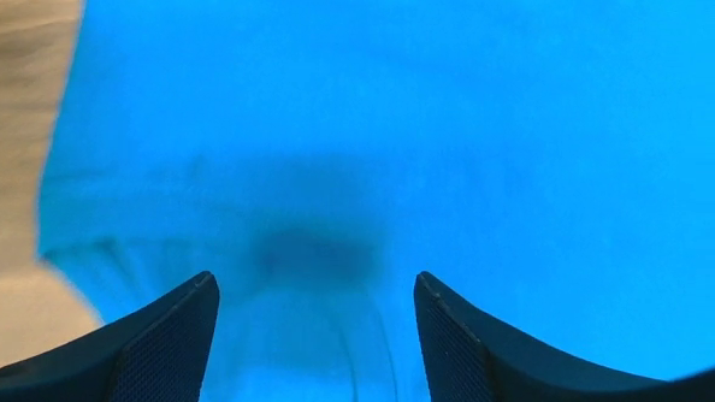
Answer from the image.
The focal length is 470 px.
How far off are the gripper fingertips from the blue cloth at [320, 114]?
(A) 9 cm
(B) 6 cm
(B)
